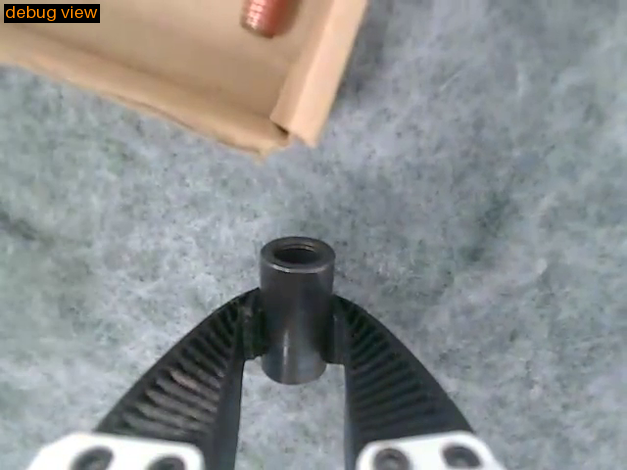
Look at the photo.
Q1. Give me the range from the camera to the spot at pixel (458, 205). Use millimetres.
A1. Approximately 124 millimetres.

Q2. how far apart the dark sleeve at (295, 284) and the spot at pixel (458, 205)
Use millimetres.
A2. Approximately 52 millimetres.

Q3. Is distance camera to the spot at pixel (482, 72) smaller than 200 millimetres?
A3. Yep.

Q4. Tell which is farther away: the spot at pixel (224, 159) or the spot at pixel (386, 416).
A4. The spot at pixel (224, 159).

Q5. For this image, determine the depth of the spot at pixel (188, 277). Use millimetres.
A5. Approximately 124 millimetres.

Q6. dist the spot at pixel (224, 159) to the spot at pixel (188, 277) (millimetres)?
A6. Approximately 35 millimetres.

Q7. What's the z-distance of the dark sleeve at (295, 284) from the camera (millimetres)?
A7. Approximately 104 millimetres.

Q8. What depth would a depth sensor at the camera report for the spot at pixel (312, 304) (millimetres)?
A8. Approximately 107 millimetres.

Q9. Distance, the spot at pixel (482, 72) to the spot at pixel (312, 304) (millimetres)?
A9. Approximately 75 millimetres.

